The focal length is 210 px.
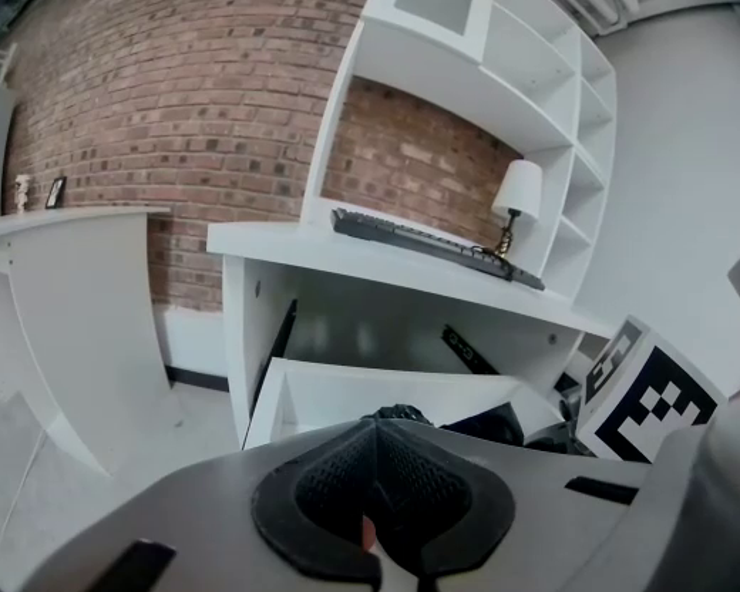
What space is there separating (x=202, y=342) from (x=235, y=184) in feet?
2.035

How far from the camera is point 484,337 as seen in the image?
0.392 m

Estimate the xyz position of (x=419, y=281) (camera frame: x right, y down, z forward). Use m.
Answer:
(0.029, -0.009, 0.126)

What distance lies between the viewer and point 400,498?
0.072m

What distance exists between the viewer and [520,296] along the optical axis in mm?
145

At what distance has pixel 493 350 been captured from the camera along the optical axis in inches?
14.21

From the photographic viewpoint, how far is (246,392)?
0.152 metres

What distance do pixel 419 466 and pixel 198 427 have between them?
95.5 cm

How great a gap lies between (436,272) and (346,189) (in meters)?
0.675

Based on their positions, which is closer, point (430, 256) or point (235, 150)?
point (430, 256)

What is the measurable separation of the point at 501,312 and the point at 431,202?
546mm

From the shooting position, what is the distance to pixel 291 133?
1.965 feet

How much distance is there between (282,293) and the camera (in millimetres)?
286

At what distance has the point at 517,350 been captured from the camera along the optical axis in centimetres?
31.0

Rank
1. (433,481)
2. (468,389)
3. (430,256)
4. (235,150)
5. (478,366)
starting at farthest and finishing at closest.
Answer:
(235,150)
(478,366)
(430,256)
(468,389)
(433,481)

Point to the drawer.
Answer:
[337,386]

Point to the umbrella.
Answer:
(400, 416)

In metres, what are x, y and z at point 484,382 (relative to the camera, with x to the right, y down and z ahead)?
(0.148, 0.109, 0.244)

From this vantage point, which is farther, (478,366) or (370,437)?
(478,366)
